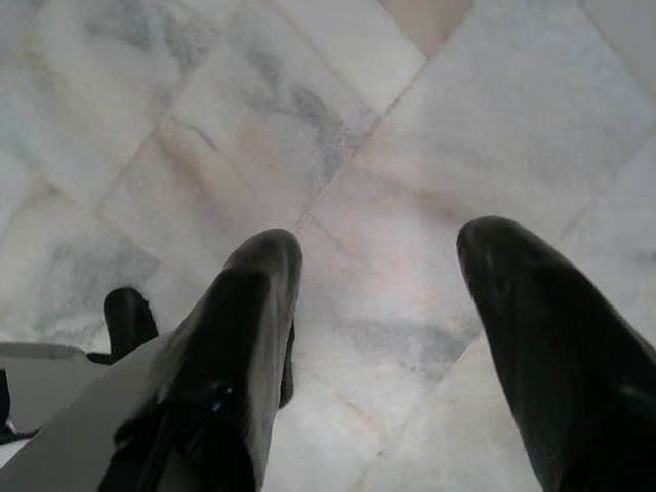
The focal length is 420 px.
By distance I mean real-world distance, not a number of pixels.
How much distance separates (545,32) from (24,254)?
2.945 feet

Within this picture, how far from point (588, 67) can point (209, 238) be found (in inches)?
25.28

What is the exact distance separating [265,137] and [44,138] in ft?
1.19

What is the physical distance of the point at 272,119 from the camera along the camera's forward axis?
2.106 ft

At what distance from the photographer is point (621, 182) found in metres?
0.62

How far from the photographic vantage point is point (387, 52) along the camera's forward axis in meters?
0.63

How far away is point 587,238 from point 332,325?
16.36 inches

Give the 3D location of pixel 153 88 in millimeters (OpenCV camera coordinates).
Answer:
(-276, -238, 652)

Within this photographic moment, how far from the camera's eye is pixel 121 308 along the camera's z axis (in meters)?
0.63

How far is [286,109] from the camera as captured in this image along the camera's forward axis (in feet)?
2.10

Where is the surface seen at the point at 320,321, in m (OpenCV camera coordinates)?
(-0.010, 0.131, 0.647)

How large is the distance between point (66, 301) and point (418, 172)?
602 mm

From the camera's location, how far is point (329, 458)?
0.65 m

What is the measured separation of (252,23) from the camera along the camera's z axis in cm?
64.1

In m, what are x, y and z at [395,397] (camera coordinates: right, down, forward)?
(0.108, 0.251, 0.644)

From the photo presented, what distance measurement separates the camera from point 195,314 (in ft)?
0.23

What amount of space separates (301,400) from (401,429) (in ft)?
0.54

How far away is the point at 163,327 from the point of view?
65.9cm
